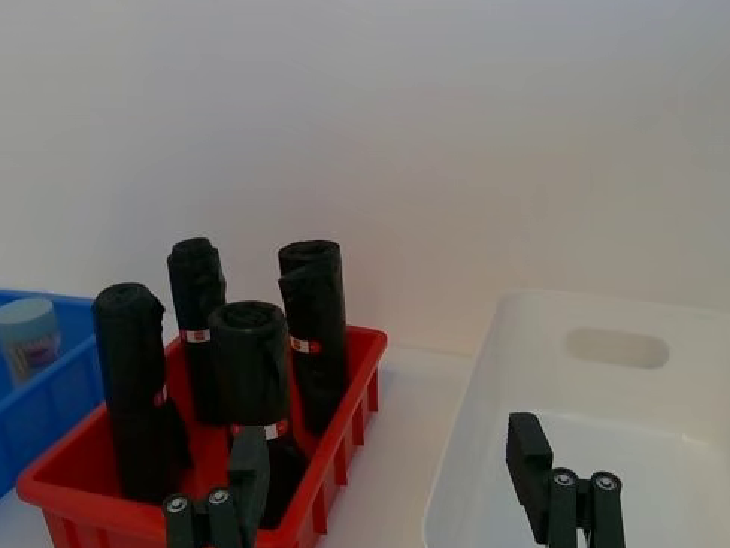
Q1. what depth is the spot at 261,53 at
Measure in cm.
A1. ~54.5 cm

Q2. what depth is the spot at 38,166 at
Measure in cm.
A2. ~67.3 cm

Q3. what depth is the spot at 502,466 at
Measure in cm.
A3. ~45.0 cm

